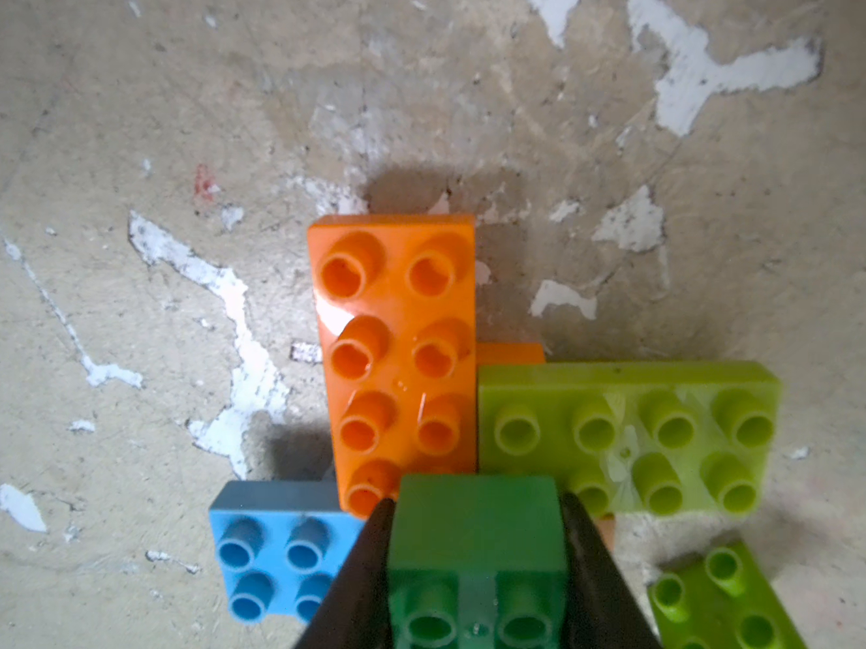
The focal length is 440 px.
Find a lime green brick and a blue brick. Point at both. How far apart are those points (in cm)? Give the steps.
Lime green brick: pixel (628, 430), depth ≈ 9.3 cm
Blue brick: pixel (275, 552), depth ≈ 10.6 cm
Difference in the image plane ≈ 8.6 cm
Depth difference = 10.6 - 9.3 = 1.3 cm
Straight-line distance = √(difference in the image plane² + depth difference²) = √(8.6² + 1.3²) = 8.7 cm
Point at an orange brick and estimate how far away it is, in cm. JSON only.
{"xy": [399, 357], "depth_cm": 8.9}
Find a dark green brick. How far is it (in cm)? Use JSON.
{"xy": [478, 559], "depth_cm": 7.8}
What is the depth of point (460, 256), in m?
0.083
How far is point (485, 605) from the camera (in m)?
0.078
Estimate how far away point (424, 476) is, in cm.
9.0
